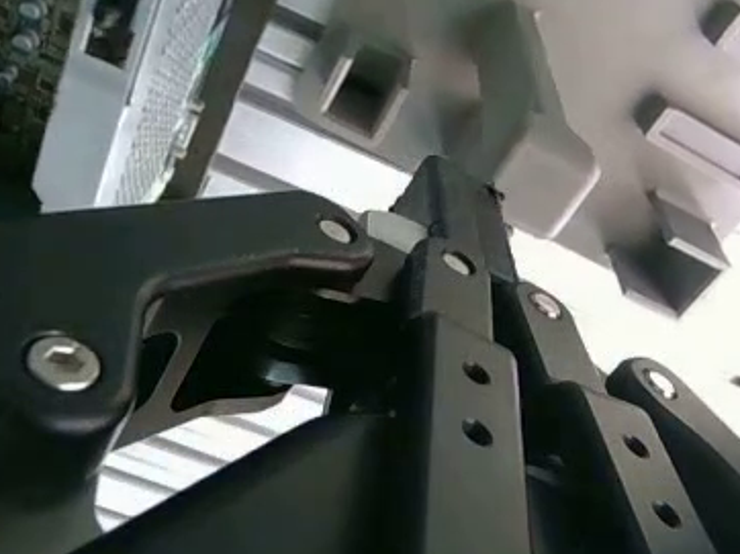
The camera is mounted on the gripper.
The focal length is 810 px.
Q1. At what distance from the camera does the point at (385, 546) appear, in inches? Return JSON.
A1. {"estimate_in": 2.9}

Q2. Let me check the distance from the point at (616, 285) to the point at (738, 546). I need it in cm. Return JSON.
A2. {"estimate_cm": 32.4}

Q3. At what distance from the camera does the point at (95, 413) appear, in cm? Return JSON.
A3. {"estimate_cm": 7.2}

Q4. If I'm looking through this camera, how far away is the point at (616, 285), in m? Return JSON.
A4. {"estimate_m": 0.416}

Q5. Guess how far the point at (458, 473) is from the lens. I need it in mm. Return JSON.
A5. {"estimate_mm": 79}

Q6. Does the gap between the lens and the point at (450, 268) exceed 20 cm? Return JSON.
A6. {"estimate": false}

